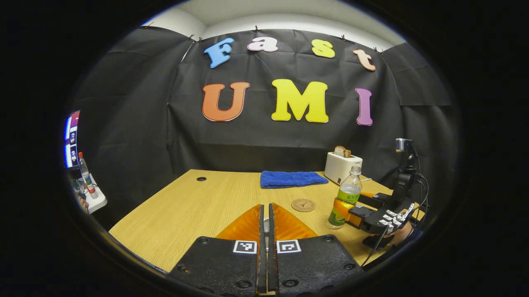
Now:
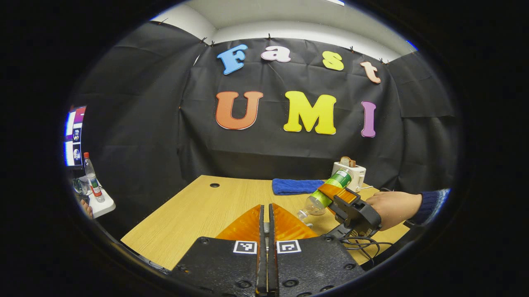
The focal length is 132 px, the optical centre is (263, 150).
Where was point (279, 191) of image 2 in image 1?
[266, 184]
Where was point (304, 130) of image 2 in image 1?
[293, 119]
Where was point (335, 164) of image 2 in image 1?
[329, 154]
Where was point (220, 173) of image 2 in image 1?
[208, 166]
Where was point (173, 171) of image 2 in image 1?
[164, 167]
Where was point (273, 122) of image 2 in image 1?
[260, 111]
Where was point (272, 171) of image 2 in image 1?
[260, 163]
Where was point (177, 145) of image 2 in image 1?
[167, 140]
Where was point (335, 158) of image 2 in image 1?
[328, 148]
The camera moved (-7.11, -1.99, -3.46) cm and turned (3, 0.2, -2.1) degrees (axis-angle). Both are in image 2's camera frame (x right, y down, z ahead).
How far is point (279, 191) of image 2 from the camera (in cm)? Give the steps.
Same point in image 1: (266, 184)
Lens distortion: too large to triangulate
Estimated depth ≈ 57.7 cm
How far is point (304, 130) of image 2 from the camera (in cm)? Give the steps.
Same point in image 1: (293, 119)
Lens distortion: too large to triangulate
Estimated depth ≈ 75.5 cm
